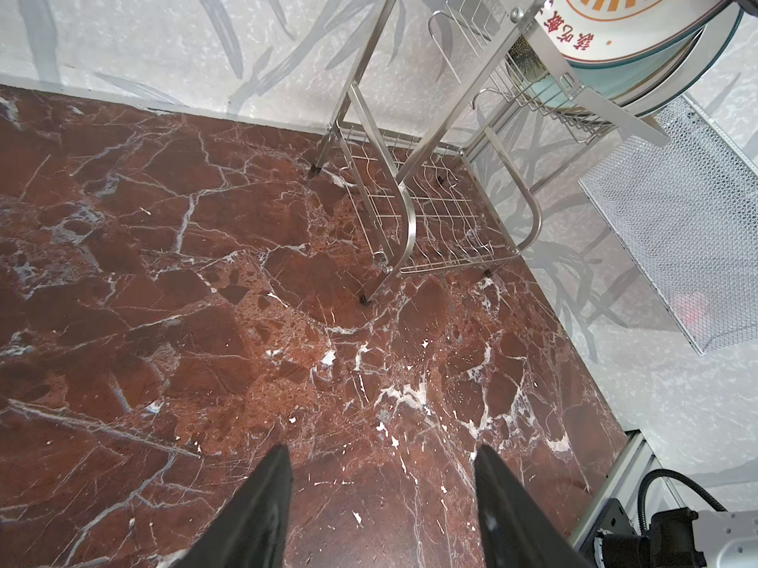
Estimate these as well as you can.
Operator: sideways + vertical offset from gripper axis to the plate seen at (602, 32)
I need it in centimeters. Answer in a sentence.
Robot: To aim the arm at the plate seen at (602, 32), jog it 20.2 cm right and 14.9 cm up.
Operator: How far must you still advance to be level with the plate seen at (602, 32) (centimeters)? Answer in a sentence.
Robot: Projected onto the approach axis, the distance from the fingertips to the plate seen at (602, 32) comes to 30.3 cm.
